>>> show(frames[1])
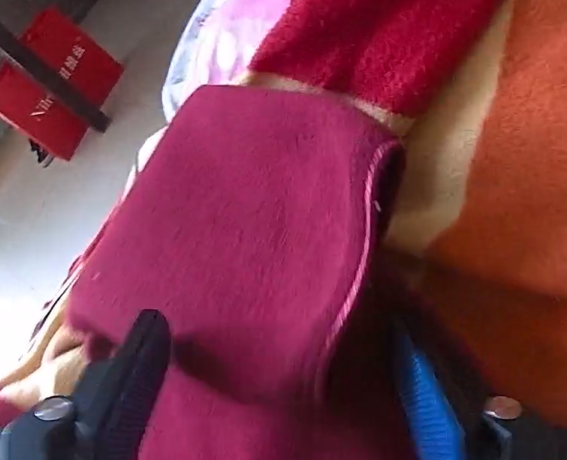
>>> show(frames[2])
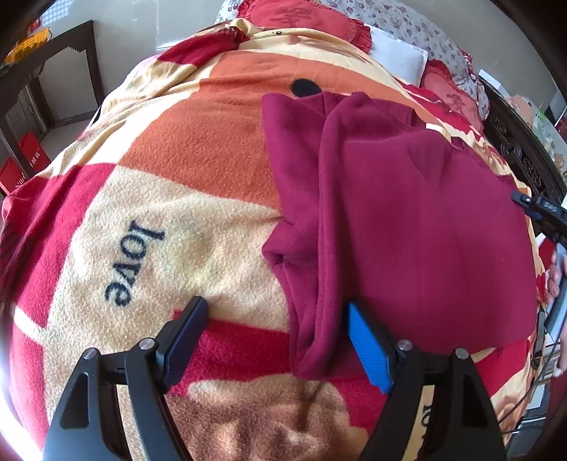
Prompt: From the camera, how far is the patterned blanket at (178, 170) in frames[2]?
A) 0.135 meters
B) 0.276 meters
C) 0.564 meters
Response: A

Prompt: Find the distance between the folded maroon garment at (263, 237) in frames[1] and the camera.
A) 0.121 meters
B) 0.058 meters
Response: A

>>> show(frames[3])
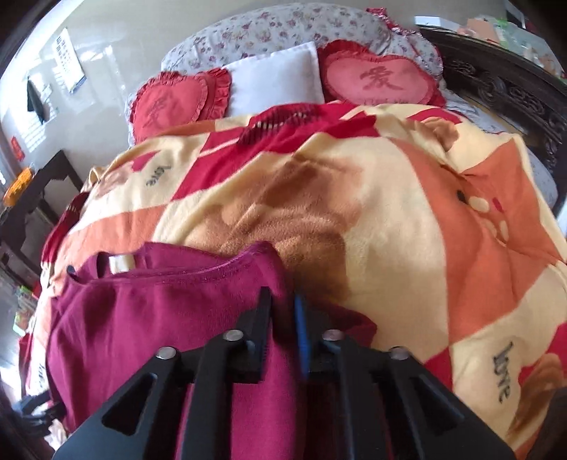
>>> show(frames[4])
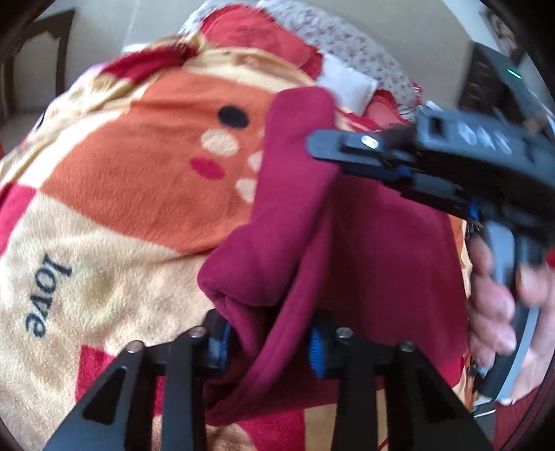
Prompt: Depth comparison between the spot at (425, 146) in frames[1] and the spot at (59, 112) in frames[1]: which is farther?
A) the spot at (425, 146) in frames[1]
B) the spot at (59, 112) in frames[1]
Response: B

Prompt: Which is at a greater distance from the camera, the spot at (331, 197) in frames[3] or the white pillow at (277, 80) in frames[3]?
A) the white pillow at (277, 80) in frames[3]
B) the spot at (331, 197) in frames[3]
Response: A

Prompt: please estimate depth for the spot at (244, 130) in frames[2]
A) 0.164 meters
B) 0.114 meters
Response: A

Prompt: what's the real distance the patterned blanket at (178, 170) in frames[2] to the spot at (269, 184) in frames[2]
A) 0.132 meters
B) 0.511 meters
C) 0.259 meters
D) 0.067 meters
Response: D

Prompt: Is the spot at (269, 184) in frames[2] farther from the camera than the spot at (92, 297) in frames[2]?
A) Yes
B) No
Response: A

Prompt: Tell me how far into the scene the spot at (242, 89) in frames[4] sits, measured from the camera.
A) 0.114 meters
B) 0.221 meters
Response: B

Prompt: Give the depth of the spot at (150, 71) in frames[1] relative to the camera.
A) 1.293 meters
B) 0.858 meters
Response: A

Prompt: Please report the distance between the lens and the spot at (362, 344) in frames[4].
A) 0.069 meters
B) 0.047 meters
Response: A

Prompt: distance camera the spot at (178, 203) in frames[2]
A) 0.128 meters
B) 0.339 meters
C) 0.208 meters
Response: A

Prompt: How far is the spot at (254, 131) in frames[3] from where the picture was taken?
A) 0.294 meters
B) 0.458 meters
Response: A

